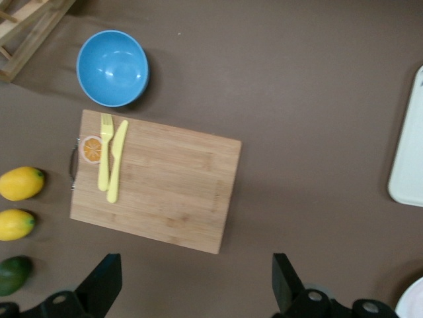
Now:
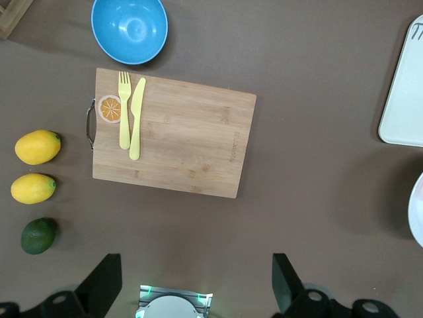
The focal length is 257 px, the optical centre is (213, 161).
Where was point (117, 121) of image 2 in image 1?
[98, 162]
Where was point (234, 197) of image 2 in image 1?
[215, 252]
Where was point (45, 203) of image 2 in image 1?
[24, 241]
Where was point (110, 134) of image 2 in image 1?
[90, 174]
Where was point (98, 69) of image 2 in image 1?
[84, 110]
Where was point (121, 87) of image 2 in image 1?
[103, 129]
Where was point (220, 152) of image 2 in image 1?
[201, 200]
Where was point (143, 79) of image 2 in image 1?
[125, 122]
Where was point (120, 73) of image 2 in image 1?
[103, 115]
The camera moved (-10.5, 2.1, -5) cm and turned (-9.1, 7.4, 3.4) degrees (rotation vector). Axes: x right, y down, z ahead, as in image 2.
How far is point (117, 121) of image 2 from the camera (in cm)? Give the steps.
Same point in image 1: (98, 162)
Lens distortion: small
Corrected for the turn = (98, 162) rotated by (9.1, -7.4, -3.4) degrees = (53, 128)
Parallax in x = 53 - 117 = -64 px
Pixels from centre = 53 - 213 = -160 px
Depth = (focal length * move right - pixels from centre * move ahead) / parallax = (257 * (-10.5) - (-160) * (-5)) / (-64) = (-2698.5 - 800) / (-64) = -3498.5 / (-64) = 54.7 cm
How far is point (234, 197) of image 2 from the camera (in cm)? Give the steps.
Same point in image 1: (215, 252)
Lens distortion: small
Corrected for the turn = (215, 252) rotated by (9.1, -7.4, -3.4) degrees = (186, 209)
Parallax in x = 186 - 234 = -48 px
Pixels from centre = 186 - 213 = -27 px
Depth = (focal length * move right - pixels from centre * move ahead) / parallax = (257 * (-10.5) - (-27) * (-5)) / (-48) = (-2698.5 - 135) / (-48) = -2833.5 / (-48) = 59.0 cm
